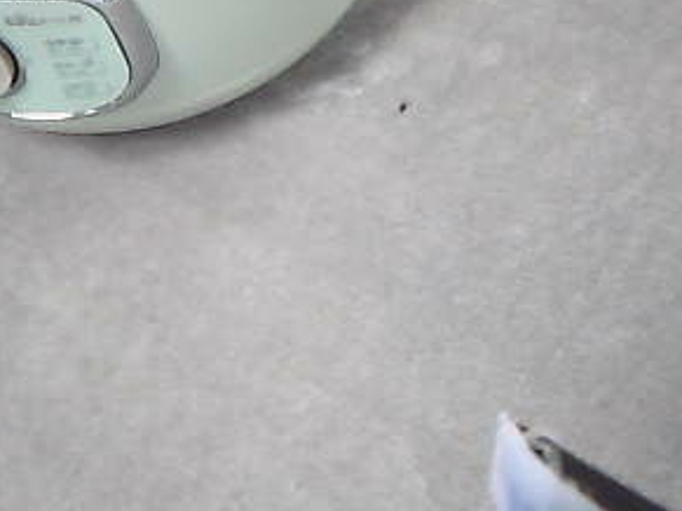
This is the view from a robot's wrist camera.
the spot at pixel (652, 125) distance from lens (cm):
42.1
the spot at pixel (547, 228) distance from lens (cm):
40.7
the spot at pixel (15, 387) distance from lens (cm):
38.9
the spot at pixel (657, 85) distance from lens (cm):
42.8
